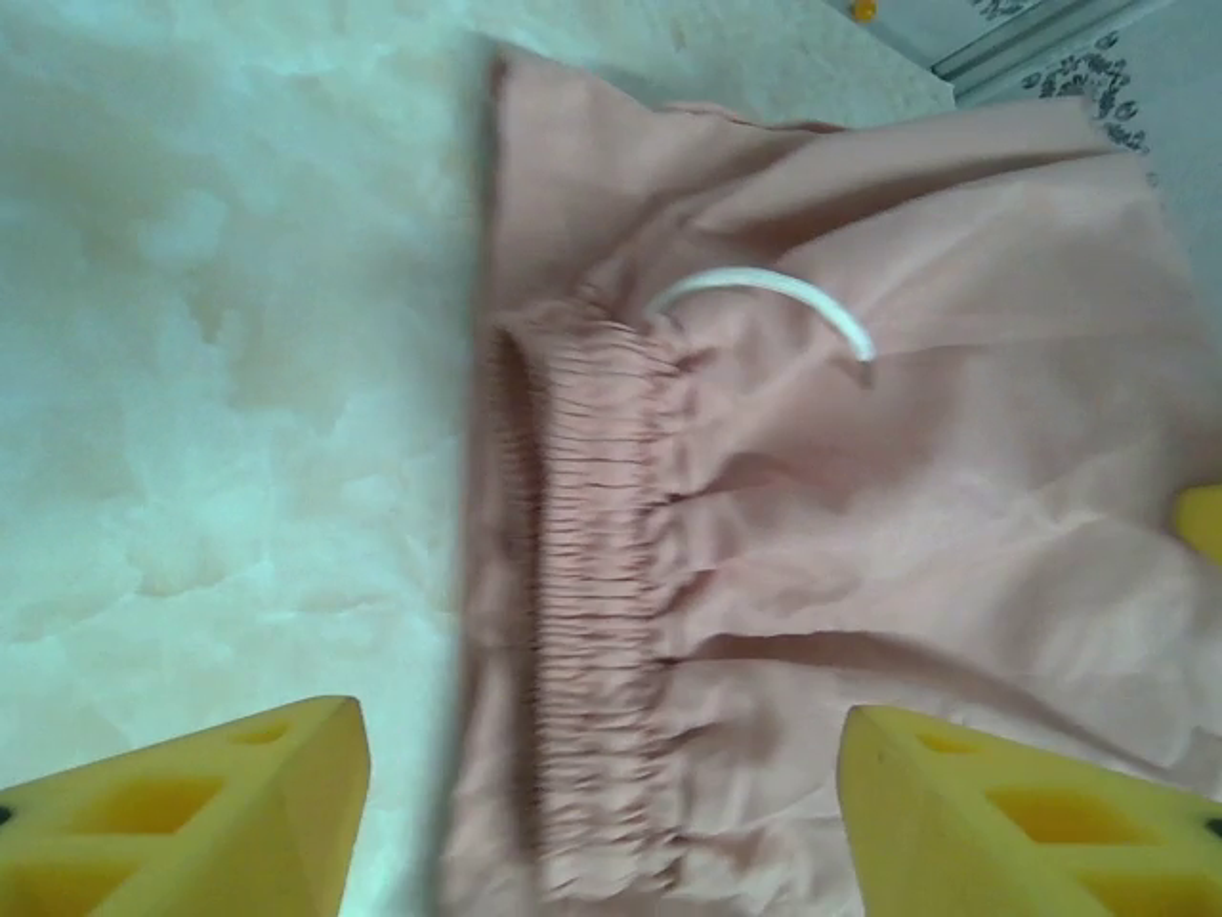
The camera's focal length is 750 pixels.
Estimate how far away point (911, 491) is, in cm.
22.9
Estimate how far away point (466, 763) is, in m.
0.207
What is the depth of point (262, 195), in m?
0.206
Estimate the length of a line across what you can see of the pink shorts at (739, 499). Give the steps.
Real size ~ 23.7 cm
Edge pixels: (468, 482), (1171, 528)
Apparent size = sqrt((1171 - 468)**2 + (528 - 482)**2) = 705 px
